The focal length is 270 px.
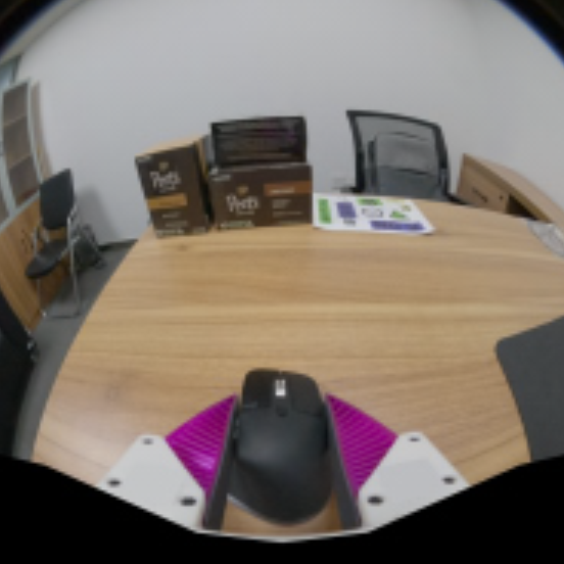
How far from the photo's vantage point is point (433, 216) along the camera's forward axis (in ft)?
1.435

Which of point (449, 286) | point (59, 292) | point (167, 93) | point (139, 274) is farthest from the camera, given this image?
point (59, 292)

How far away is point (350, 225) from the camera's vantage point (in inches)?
15.91

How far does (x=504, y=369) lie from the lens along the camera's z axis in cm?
19.1

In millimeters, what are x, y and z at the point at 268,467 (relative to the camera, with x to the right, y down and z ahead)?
(-6, 84, 101)

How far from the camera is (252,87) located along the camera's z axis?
3.893ft

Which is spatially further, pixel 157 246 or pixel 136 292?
pixel 157 246

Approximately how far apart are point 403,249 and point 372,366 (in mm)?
202

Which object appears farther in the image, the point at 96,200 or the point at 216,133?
the point at 96,200

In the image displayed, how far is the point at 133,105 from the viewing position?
3.934ft

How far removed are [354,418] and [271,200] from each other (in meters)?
0.327

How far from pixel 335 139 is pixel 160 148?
1.315 metres

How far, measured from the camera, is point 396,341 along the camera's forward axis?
0.237m

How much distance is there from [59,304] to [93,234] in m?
0.640

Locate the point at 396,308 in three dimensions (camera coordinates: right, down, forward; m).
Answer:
(0.124, 0.027, 0.270)

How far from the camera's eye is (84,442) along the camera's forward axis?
0.158m

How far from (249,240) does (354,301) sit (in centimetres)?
18.0

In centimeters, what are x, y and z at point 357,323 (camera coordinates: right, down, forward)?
(7.5, 4.1, 25.8)

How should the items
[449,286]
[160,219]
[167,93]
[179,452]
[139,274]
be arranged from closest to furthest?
1. [179,452]
2. [449,286]
3. [139,274]
4. [160,219]
5. [167,93]

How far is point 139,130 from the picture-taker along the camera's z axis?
4.318ft

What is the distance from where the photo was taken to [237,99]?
4.054ft

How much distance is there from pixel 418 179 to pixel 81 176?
214.8 centimetres

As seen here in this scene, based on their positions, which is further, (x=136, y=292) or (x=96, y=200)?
(x=96, y=200)
